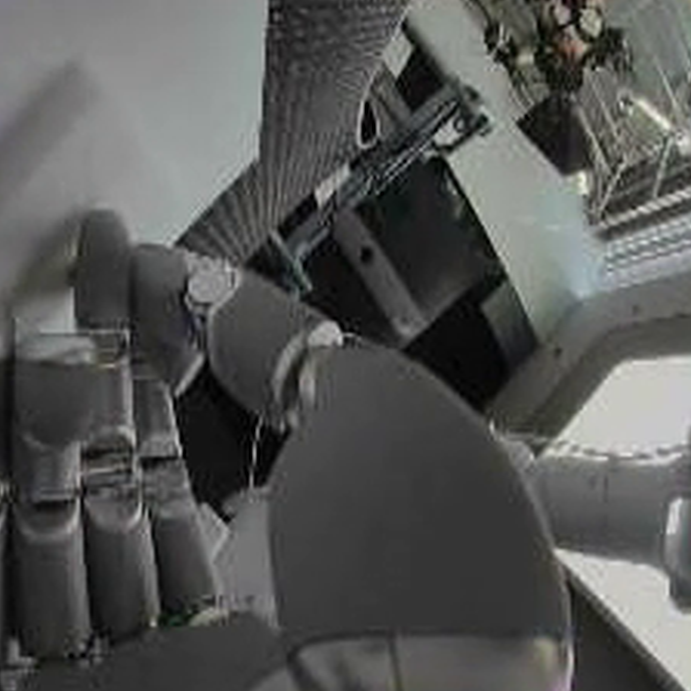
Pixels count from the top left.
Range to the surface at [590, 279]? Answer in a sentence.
I'd estimate 119.6 inches.
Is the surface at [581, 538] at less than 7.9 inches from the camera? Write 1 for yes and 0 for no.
0
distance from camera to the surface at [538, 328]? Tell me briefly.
Close to 121.5 inches.
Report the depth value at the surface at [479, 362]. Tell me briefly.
120.5 inches from the camera.
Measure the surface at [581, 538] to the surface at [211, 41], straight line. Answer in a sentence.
I'd say 20.3 inches.
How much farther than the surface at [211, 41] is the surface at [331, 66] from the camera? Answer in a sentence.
The surface at [331, 66] is farther by 4.6 inches.
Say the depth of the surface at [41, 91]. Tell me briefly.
2.1 inches.
